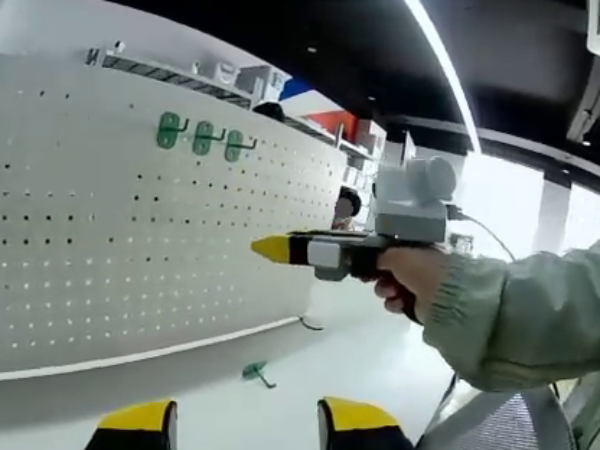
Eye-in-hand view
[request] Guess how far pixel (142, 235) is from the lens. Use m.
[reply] 0.329
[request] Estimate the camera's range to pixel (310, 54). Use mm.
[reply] 3296
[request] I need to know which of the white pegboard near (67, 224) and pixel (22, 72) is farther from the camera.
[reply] white pegboard near (67, 224)
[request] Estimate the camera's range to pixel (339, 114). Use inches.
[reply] 196.6
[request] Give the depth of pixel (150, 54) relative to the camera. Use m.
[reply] 2.357
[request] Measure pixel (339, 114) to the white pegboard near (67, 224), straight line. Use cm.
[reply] 519.2
